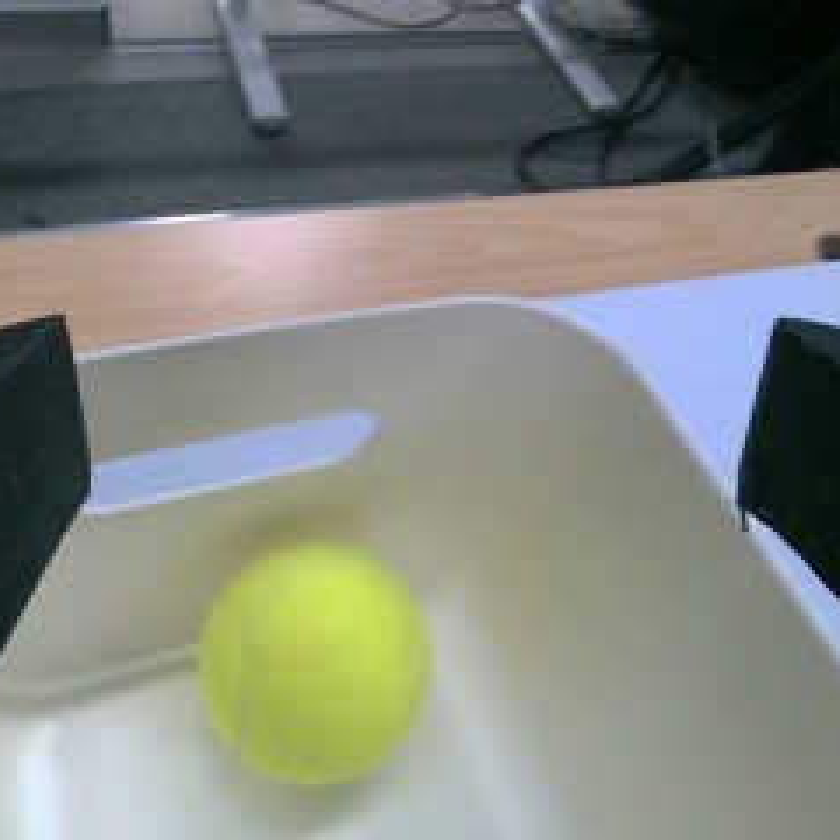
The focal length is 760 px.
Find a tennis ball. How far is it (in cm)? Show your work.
Location: (320, 652)
Edge pixels: (316, 544), (316, 782)
Apparent size = 782 - 544 = 238 px
Physical size ~ 6.7 cm
Depth = focal length * physical size / apparent size = 760 * 6.7 / 238 = 21.4 cm
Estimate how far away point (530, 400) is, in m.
0.202
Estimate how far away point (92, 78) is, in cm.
146.3
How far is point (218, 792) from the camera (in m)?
0.238
